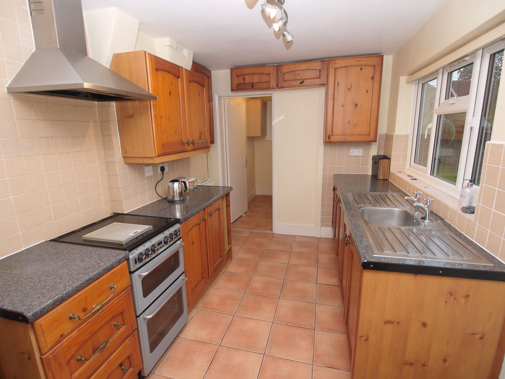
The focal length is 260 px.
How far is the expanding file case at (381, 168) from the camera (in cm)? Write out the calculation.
Opposite edges: (380, 155), (380, 179)
Actual size: about 29.7 cm
Size in the image = 179 - 155 = 24 px
Distance from the camera = focal length * actual size / size in the image = 260 * 29.7 / 24 = 321.8 cm
